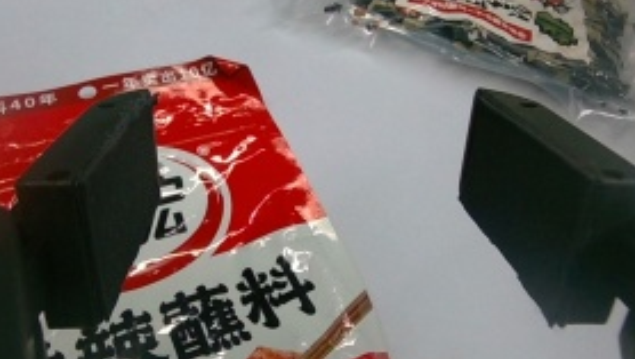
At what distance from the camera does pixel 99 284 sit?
0.077 meters

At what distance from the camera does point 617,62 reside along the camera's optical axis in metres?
0.308

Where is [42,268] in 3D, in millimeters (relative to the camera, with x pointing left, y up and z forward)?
(42, -14, 74)

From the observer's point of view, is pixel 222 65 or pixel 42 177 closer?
pixel 42 177

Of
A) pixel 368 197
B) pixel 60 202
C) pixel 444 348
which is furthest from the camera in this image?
pixel 368 197

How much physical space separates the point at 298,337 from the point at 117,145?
0.362ft

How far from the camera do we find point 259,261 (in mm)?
192

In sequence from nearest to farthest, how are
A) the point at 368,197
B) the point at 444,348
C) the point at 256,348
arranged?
the point at 256,348 → the point at 444,348 → the point at 368,197

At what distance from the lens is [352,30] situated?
0.974 feet

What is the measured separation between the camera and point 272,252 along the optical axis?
196 millimetres

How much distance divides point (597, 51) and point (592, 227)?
0.278m

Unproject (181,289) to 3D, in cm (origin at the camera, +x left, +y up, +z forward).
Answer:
(5.0, -4.0, 18.0)

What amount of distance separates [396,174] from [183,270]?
4.31 inches

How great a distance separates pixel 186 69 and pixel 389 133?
0.351ft

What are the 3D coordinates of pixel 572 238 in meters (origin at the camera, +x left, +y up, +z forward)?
(-0.040, -0.009, 0.082)

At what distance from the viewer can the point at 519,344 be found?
202 millimetres

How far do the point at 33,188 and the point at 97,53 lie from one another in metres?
0.207

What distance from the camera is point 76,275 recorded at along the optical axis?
2.94 inches

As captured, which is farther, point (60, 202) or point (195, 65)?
point (195, 65)

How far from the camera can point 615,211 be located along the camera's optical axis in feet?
0.258

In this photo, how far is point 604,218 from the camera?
0.259 ft

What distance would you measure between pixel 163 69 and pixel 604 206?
0.670 feet
